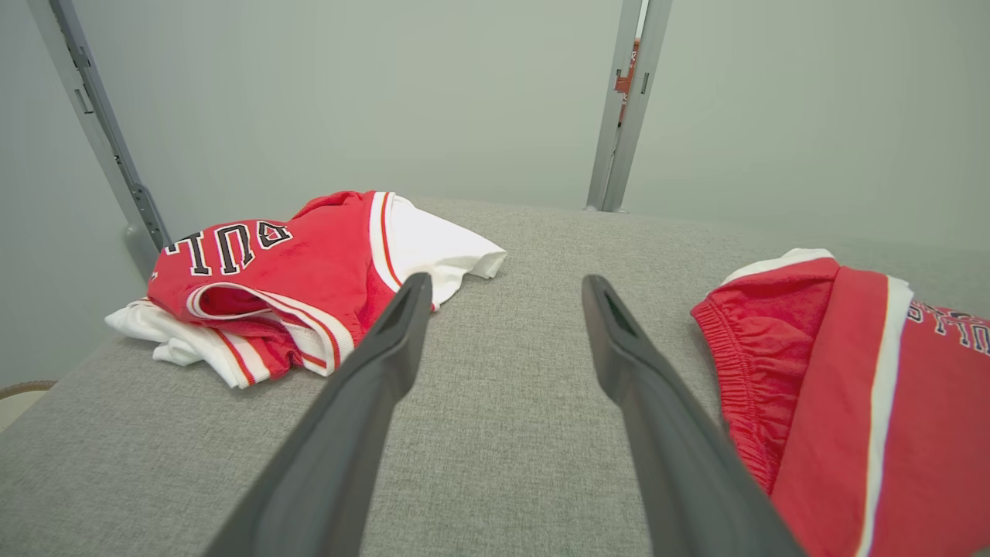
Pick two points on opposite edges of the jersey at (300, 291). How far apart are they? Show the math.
Actual span: about 25.7 cm
Endpoints: (135, 336), (489, 241)
Span in the image = sqrt((489 - 135)^2 + (336 - 241)^2) = 367 px
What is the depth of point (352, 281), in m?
0.270
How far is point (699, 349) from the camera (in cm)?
25.8
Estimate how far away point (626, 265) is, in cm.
34.4
